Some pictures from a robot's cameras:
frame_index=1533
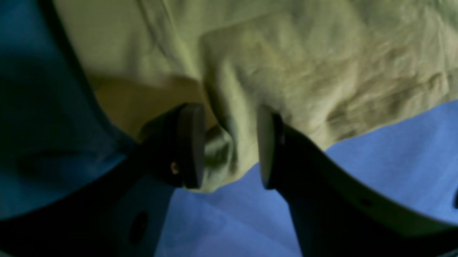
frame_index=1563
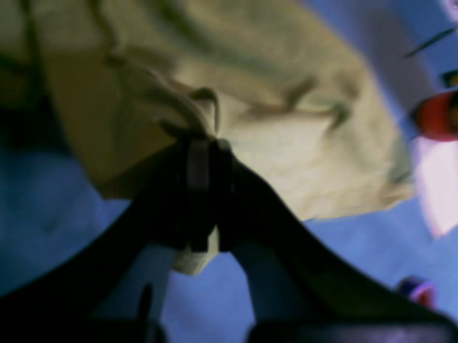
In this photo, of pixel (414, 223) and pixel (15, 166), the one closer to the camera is pixel (15, 166).
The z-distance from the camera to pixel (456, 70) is 14.9 inches.
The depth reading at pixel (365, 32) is 12.1 inches.
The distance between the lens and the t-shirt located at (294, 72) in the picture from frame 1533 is 5.3 inches.
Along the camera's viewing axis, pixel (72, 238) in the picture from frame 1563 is 7.3 inches out.
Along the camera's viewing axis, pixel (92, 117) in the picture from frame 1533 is 4.8 inches out.
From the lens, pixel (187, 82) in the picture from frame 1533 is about 4.6 inches away.
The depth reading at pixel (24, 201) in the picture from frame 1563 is 6.8 inches.
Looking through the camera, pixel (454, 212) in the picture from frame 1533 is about 8.3 inches away.
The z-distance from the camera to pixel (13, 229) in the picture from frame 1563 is 6.7 inches.
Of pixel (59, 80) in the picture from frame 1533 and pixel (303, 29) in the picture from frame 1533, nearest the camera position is pixel (59, 80) in the picture from frame 1533.
